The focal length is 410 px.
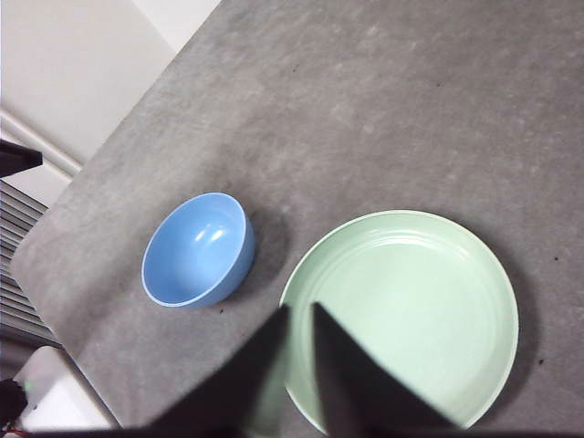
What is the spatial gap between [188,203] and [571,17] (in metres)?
0.464

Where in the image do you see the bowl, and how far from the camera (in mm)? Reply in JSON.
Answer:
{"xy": [196, 250], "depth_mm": 498}

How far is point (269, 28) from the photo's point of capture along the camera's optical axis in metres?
0.720

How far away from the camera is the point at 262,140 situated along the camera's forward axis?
0.571m

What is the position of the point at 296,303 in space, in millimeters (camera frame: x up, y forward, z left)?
(-80, 386, 3)

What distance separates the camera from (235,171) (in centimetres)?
56.4

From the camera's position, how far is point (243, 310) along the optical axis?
43.7cm

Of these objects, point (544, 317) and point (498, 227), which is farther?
point (498, 227)

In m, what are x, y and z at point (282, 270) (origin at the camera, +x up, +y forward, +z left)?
(-0.057, 0.440, 0.018)

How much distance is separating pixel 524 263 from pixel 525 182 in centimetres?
7.9

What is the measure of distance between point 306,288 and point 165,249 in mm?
189

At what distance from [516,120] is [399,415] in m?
0.406

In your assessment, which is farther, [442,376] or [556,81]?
[556,81]

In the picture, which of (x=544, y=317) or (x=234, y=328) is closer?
(x=544, y=317)

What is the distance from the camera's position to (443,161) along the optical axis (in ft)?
1.367

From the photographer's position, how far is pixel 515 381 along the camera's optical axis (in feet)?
0.971

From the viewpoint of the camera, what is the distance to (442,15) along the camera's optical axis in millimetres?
529

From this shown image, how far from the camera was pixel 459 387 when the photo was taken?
0.304 m
